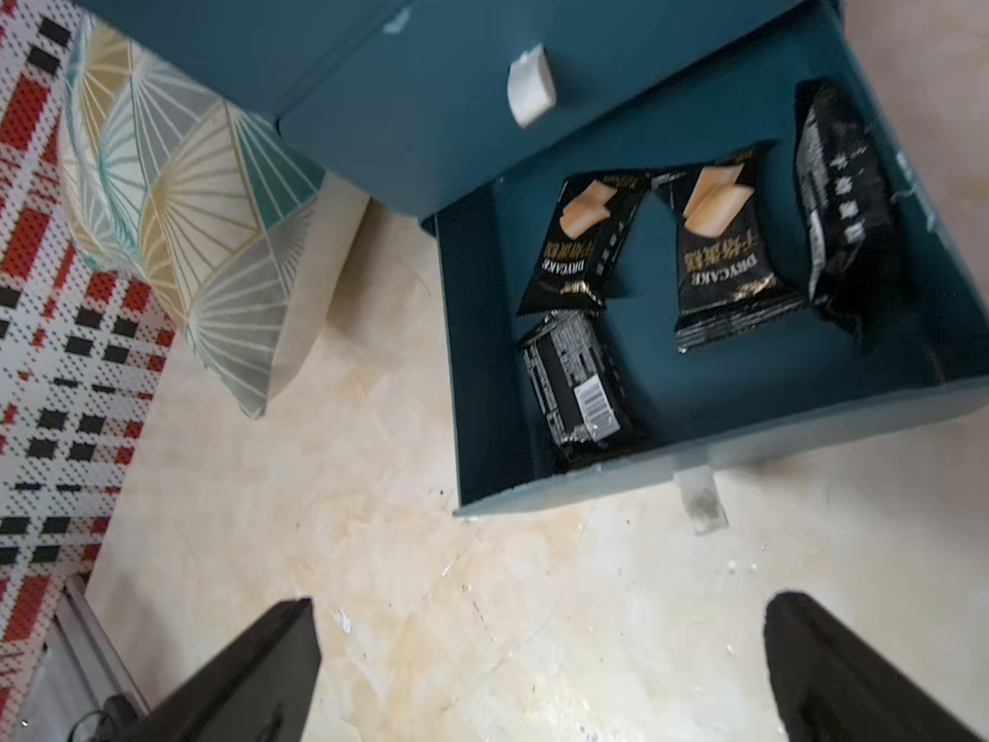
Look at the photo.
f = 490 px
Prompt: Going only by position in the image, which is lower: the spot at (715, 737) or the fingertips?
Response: the spot at (715, 737)

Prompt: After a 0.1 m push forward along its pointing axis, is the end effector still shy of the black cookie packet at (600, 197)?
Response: yep

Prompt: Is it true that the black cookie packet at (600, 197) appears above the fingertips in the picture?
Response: yep

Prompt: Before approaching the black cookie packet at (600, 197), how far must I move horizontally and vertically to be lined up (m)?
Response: 0.032 m right and 0.046 m up

